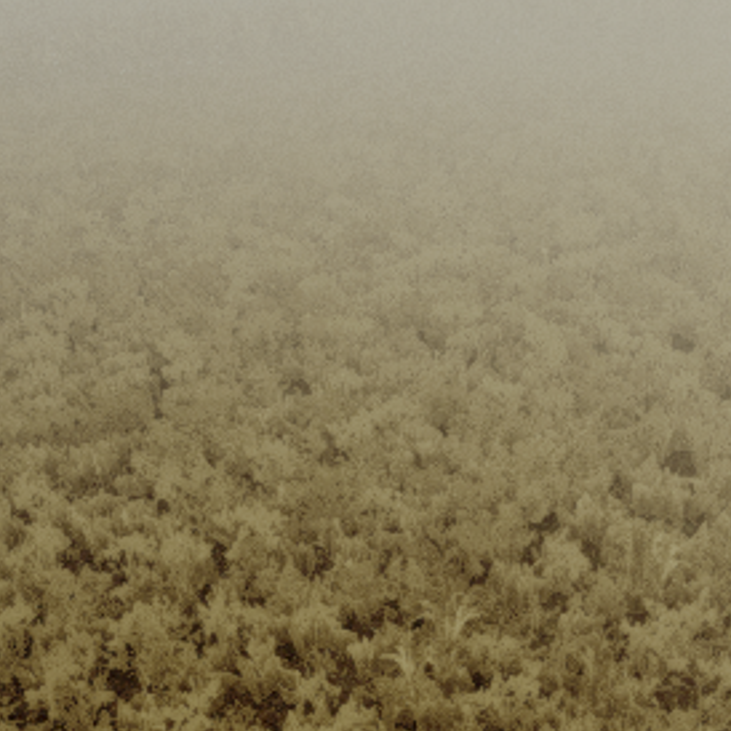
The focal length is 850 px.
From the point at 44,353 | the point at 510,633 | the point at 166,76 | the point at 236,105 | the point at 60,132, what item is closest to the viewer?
the point at 510,633

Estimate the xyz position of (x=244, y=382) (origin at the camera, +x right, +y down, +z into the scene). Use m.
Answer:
(-1.42, 0.26, 10.29)

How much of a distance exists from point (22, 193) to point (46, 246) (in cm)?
320

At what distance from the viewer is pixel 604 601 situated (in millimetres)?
6545

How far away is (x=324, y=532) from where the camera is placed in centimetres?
757

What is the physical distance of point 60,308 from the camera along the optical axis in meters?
11.6

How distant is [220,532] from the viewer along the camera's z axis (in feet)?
25.5

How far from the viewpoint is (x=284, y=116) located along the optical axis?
22.4 meters

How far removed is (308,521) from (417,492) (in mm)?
1140

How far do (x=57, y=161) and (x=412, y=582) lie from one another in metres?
15.3

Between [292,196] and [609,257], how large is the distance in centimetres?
589

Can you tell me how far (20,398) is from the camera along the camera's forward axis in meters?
9.66

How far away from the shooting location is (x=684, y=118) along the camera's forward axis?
2045 cm

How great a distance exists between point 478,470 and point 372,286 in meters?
5.00

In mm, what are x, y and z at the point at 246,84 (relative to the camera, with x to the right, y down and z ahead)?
(-3236, -7598, 25362)

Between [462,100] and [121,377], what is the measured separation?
15006 mm

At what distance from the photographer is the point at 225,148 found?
19742mm

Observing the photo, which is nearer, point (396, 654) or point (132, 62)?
point (396, 654)

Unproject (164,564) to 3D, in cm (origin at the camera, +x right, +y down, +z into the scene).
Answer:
(-170, 171, 712)

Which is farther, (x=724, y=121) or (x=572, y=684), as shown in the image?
(x=724, y=121)

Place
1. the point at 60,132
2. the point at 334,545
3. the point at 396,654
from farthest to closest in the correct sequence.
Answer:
the point at 60,132
the point at 334,545
the point at 396,654

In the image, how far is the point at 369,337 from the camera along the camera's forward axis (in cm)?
1079

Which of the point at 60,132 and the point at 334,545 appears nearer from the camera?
the point at 334,545
